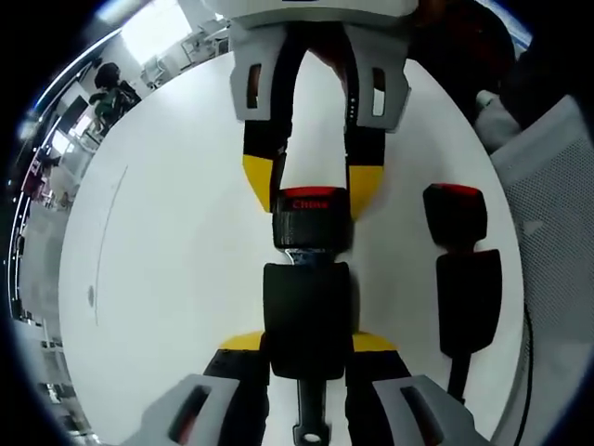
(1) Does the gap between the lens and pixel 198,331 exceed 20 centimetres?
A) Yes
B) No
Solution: B) No
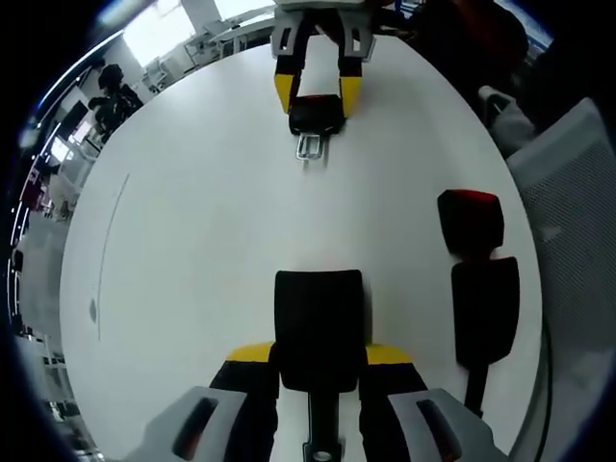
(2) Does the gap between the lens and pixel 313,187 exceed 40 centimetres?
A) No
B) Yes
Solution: A) No
